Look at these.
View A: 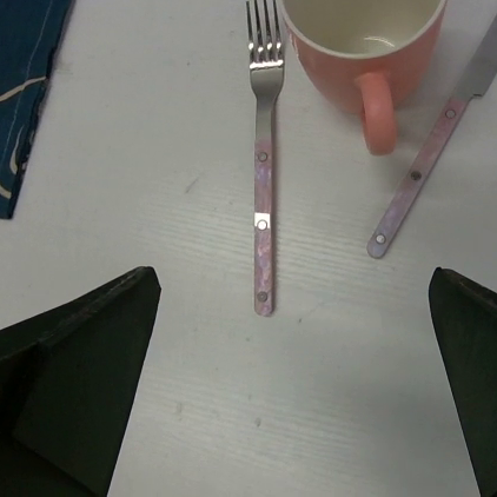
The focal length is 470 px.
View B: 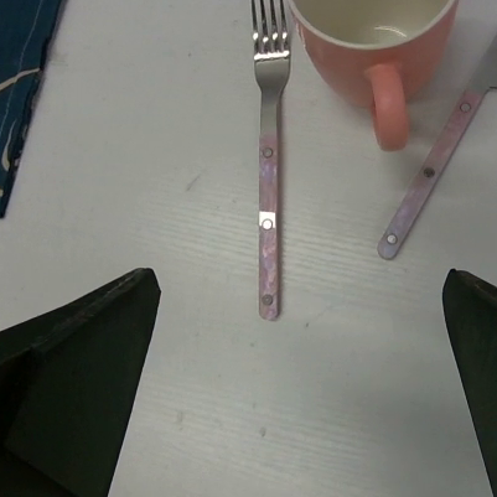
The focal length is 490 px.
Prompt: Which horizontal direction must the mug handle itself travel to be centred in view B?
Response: Left

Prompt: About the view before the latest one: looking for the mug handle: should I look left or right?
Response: Right

